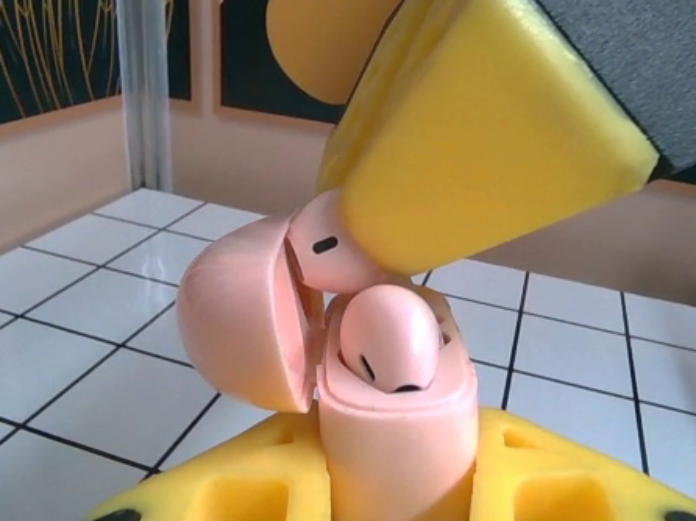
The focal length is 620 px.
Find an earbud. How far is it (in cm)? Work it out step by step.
Position in the image: (390, 333)
Edge pixels: (390, 284), (390, 392)
Apparent span = 392 - 284 = 108 px
Real span: about 1.3 cm
Distance = focal length * real span / apparent span = 620 * 1.3 / 108 = 7.5 cm
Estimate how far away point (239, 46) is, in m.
0.767
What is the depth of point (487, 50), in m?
0.073
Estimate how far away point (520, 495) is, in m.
0.073
